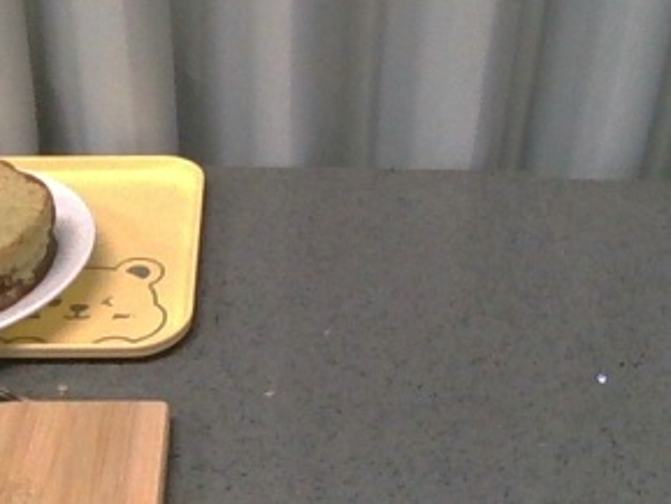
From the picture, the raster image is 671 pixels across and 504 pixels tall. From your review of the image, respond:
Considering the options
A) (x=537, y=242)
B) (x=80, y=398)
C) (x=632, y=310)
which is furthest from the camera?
(x=537, y=242)

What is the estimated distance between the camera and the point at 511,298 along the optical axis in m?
0.590

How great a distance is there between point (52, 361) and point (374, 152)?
13.59 inches

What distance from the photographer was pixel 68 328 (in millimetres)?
539

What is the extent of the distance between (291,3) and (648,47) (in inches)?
10.45

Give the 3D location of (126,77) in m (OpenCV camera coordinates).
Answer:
(-0.159, -0.132, 0.686)

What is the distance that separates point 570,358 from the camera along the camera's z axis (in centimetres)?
54.4

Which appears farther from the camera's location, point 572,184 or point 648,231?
point 572,184

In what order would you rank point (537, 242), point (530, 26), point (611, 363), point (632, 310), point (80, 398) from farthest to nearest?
point (530, 26) → point (537, 242) → point (632, 310) → point (611, 363) → point (80, 398)

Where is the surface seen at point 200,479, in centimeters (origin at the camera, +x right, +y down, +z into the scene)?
(-6.6, 11.0, 45.1)

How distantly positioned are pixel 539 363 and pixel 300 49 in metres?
0.294

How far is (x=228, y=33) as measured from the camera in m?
0.698

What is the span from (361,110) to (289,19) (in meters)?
0.111

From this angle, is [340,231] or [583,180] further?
[583,180]

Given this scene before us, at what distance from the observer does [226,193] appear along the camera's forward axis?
69.6 cm

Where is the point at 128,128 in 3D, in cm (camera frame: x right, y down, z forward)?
(-16.2, -9.6, 70.9)

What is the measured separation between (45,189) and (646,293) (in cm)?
37.9

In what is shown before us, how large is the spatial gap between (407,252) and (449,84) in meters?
0.153

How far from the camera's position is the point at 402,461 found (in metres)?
0.467

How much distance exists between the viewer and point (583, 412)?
50.5 cm

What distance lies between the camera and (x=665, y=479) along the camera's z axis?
1.537 ft

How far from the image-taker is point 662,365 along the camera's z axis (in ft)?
1.782

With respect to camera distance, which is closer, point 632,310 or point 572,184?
point 632,310
